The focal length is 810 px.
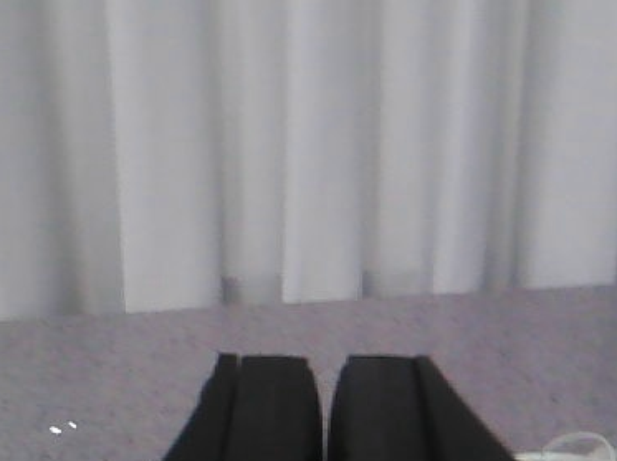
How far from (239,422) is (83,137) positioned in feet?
2.222

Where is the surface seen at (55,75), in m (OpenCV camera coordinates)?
(-0.221, -0.136, 0.716)

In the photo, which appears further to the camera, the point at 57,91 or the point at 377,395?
the point at 57,91

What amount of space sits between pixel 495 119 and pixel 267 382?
2.231 feet

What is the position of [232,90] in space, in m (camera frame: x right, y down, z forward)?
(-0.068, -0.126, 0.729)

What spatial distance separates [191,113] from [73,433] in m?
0.290

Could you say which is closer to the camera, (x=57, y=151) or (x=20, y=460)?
(x=20, y=460)

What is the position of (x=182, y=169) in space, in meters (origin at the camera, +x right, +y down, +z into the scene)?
(-0.114, -0.056, 0.738)

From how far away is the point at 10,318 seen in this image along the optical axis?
0.774 metres

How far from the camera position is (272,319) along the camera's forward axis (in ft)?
2.447

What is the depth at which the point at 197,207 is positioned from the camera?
0.753 meters

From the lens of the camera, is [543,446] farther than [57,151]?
No

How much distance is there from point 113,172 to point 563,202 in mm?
424

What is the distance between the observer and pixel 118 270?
2.557ft

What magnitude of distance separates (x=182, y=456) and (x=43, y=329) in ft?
2.298

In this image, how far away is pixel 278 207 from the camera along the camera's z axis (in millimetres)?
767

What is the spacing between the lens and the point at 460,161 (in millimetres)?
736

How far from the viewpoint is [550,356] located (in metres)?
0.659

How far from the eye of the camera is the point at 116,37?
680 mm

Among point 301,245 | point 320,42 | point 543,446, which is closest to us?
point 543,446

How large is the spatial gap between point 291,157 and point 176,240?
0.445ft

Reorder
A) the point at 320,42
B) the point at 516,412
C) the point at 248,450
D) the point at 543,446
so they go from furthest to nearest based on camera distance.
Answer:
the point at 320,42 > the point at 516,412 > the point at 543,446 > the point at 248,450

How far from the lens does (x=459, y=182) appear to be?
74.4cm
